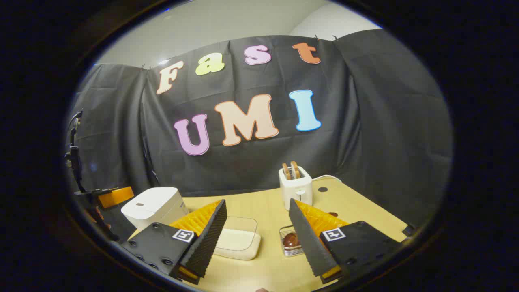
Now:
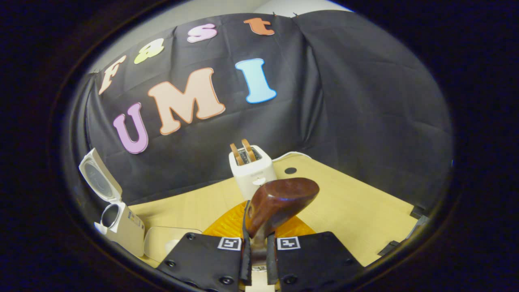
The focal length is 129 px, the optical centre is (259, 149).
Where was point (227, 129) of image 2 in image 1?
[278, 149]
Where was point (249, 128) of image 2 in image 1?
[296, 151]
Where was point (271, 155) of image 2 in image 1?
[311, 175]
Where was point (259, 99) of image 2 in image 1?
[306, 128]
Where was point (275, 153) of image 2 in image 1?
[314, 174]
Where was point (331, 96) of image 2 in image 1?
[366, 128]
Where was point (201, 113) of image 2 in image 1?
[259, 134]
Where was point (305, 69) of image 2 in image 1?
[347, 102]
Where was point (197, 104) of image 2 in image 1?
[256, 126]
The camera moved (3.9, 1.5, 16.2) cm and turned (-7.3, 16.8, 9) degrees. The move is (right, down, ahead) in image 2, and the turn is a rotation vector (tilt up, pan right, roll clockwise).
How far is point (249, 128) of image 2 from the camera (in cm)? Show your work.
Same point in image 1: (296, 151)
Lens distortion: small
Without the rotation = (296, 151) rotated by (7.3, -16.8, -9) degrees = (256, 132)
Shift in x = 256 - 249 = 7 px, too small to triangulate
Depth by eye ≈ 67.3 cm
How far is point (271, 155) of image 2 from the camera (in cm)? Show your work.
Same point in image 1: (311, 175)
Lens distortion: small
Without the rotation = (311, 175) rotated by (7.3, -16.8, -9) degrees = (272, 152)
Shift in y = 152 - 155 = -3 px, too small to triangulate
Depth by eye ≈ 72.0 cm
